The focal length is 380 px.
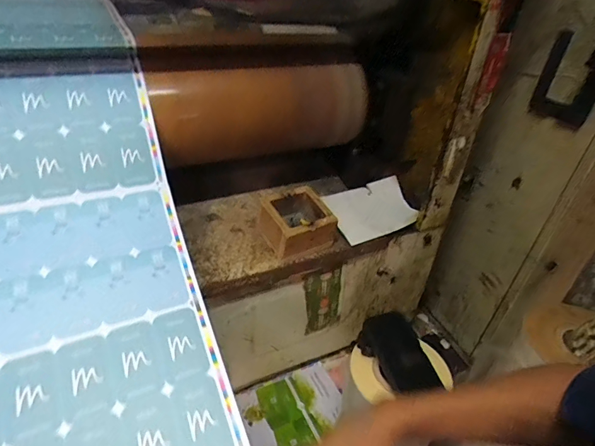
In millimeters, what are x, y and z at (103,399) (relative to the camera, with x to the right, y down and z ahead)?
(-225, 204, 444)

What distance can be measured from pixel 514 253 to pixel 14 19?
1.190m

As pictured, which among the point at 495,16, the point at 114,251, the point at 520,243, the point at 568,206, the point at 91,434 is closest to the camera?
the point at 91,434

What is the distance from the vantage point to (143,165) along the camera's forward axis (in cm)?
60.0

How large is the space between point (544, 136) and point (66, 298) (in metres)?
0.985

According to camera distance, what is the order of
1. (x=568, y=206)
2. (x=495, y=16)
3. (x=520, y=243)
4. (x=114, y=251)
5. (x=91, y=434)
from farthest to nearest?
1. (x=520, y=243)
2. (x=568, y=206)
3. (x=495, y=16)
4. (x=114, y=251)
5. (x=91, y=434)

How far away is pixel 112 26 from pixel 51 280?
0.408m

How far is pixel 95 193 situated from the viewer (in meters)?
0.565

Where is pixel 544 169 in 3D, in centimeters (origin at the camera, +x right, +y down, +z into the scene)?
(55.0, -11.9, 85.7)

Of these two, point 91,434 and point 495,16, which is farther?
point 495,16

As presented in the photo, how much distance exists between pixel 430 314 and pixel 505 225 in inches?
17.30

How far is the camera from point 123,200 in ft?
1.905

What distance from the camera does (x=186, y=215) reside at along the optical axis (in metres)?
0.811

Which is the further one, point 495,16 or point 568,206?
point 568,206

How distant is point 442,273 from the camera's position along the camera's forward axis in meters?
1.182

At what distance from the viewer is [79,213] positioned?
550 millimetres

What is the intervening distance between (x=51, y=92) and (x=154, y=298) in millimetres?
339

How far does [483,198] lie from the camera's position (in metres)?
1.015

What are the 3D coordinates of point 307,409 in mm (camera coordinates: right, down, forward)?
(24, 432, 890)

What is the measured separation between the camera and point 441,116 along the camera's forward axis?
2.633ft

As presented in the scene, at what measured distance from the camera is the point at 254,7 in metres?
0.872

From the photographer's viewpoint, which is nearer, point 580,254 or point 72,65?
point 72,65

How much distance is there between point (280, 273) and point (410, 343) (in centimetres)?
27.3
